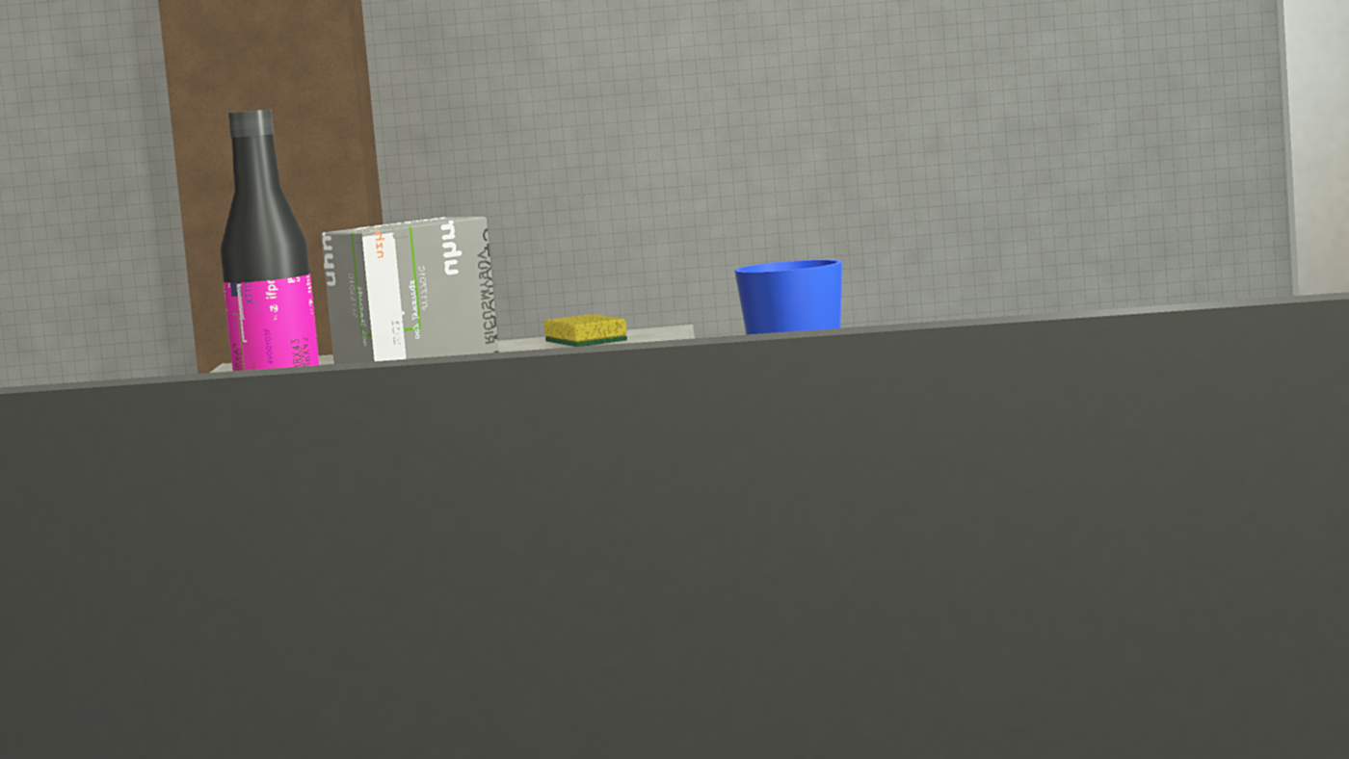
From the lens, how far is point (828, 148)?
14.411 ft

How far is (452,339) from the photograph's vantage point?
52.46 inches

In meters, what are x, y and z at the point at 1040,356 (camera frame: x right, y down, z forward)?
(0.120, -0.007, 0.855)

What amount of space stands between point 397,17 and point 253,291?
2.64 m

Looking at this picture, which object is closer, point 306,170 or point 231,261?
point 231,261

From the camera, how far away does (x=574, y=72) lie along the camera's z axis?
172.17 inches

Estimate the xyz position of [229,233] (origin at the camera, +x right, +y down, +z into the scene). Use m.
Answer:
(-0.306, -0.101, 1.793)

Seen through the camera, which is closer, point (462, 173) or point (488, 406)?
point (488, 406)

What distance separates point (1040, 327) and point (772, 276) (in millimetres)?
804

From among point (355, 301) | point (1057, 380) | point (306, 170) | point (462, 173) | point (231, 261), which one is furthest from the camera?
point (462, 173)

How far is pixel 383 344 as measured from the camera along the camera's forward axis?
51.38 inches

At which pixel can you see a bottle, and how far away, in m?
(264,258), 1.783 m

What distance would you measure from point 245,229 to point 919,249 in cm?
272.6

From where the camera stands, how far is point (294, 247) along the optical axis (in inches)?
70.63

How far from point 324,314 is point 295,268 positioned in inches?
76.17

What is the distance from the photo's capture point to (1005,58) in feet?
14.36

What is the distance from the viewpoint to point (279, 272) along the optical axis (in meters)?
1.79

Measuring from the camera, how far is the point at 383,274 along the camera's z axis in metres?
1.30
